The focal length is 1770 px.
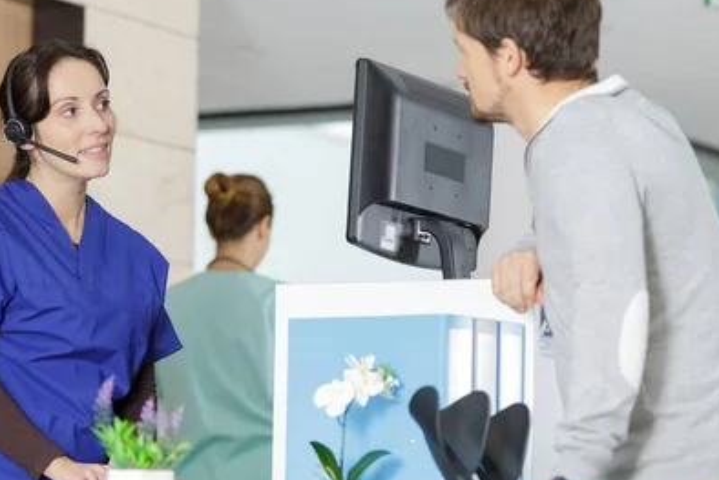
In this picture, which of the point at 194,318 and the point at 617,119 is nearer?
the point at 617,119

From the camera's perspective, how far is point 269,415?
389cm

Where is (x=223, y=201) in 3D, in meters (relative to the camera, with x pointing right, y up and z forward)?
(-0.31, 0.09, 4.08)

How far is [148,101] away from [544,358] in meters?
3.25

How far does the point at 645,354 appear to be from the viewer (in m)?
1.64

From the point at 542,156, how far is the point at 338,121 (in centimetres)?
703

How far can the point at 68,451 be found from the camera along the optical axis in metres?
2.40

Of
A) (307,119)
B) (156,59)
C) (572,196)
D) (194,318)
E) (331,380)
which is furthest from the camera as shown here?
(307,119)

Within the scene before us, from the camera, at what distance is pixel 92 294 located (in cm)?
245

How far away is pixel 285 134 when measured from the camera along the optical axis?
29.2 feet

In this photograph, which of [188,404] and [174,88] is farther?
[174,88]

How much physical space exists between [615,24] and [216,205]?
3332mm

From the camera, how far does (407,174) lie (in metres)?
2.53

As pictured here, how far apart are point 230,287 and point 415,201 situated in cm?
137

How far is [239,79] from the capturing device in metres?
8.08

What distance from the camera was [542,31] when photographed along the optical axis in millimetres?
1746

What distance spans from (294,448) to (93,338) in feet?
1.26

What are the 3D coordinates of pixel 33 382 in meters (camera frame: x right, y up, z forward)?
(-0.44, -0.19, 2.40)

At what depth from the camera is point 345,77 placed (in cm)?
808

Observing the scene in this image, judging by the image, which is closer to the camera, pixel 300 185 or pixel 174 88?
pixel 174 88

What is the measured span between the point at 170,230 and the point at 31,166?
299 cm

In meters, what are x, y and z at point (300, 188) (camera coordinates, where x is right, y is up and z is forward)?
(-0.30, 0.26, 8.94)

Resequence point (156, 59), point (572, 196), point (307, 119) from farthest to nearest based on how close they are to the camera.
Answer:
point (307, 119) → point (156, 59) → point (572, 196)
